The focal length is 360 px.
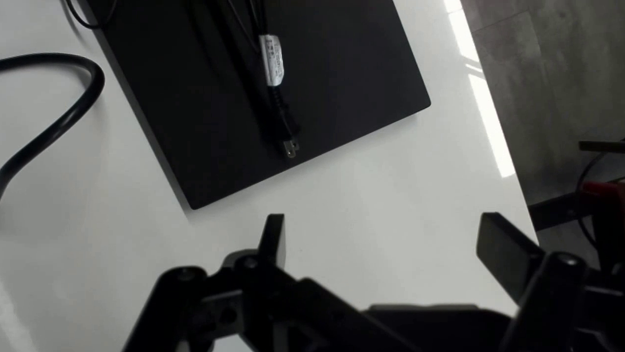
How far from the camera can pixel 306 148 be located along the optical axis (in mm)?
310

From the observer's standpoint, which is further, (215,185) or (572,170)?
(572,170)

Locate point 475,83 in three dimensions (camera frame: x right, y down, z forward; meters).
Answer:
(0.150, -0.085, 0.331)

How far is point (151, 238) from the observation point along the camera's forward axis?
32.3 cm

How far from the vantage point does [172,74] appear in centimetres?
29.6

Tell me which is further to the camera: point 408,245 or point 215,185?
point 408,245

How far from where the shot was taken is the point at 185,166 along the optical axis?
1.002ft

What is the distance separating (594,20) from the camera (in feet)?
4.04

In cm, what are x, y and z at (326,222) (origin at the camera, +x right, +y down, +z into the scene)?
(1.2, 4.2, 33.2)

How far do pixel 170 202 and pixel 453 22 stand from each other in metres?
0.30

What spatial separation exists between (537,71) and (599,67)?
22.7 centimetres

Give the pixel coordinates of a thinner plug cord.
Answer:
[273,61]

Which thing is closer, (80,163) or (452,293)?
(80,163)

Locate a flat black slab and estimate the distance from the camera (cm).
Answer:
(343, 87), 30.7 cm

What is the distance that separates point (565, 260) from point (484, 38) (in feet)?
4.25

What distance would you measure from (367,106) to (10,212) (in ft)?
1.05

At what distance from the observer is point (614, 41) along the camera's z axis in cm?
124.3

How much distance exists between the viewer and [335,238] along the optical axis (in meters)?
0.33

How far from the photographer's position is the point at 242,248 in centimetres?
32.7
